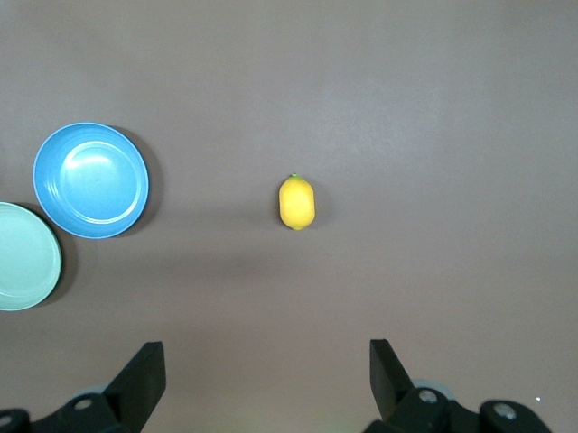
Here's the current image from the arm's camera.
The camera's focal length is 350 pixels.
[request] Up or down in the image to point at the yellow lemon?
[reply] up
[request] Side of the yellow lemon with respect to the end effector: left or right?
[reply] right
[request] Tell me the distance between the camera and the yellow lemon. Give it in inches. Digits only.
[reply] 21.7
